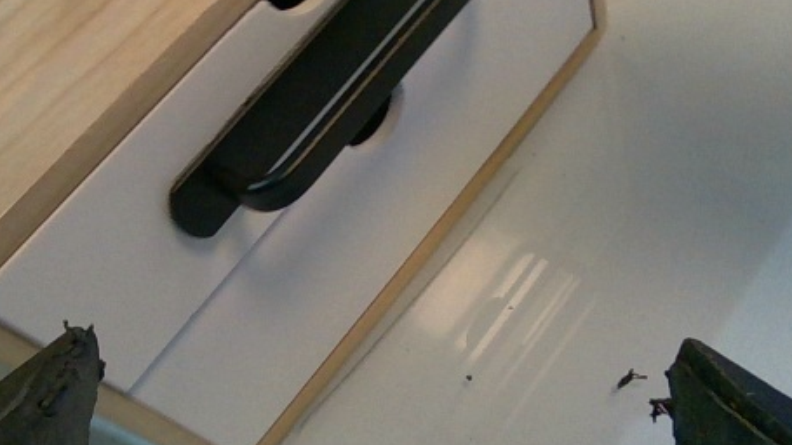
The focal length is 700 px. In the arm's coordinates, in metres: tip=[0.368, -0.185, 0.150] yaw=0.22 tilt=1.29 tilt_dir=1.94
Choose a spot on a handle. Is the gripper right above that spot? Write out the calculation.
Handle: pixel (286, 136)
Spot straight below the gripper: below the image
Gap right in the image ≈ -0.048 m
Gap up in the image ≈ 0.129 m
Image right, in the arm's axes = (cos(yaw), sin(yaw)) = (cos(0.22), sin(0.22)) = (0.976, 0.218)
Image up, in the arm's axes = (-sin(yaw), cos(yaw)) = (-0.218, 0.976)
Move = gap right × image right + gap up × image up = -0.048 × (0.976, 0.218) + 0.129 × (-0.218, 0.976) = (-0.075, 0.115) m
Goal = tip + move = (0.368, -0.185) + (-0.075, 0.115) = (0.293, -0.070) m
Length of the move = √((-0.075)² + 0.115²) = 0.137 m
Lined up (within 0.02 m)? 0.137 ≥ 0.02, so no
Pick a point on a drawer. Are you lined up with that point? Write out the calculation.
Drawer: pixel (108, 263)
Spot straight below the gripper: below the image
Gap right in the image ≈ -0.112 m
Gap up in the image ≈ 0.093 m
Image right, in the arm's axes = (cos(yaw), sin(yaw)) = (cos(0.22), sin(0.22)) = (0.976, 0.218)
Image up, in the arm's axes = (-sin(yaw), cos(yaw)) = (-0.218, 0.976)
Move = gap right × image right + gap up × image up = -0.112 × (0.976, 0.218) + 0.093 × (-0.218, 0.976) = (-0.130, 0.066) m
Goal = tip + move = (0.368, -0.185) + (-0.130, 0.066) = (0.238, -0.119) m
Length of the move = √((-0.130)² + 0.066²) = 0.146 m
Lined up (within 0.02 m)? 0.146 ≥ 0.02, so no
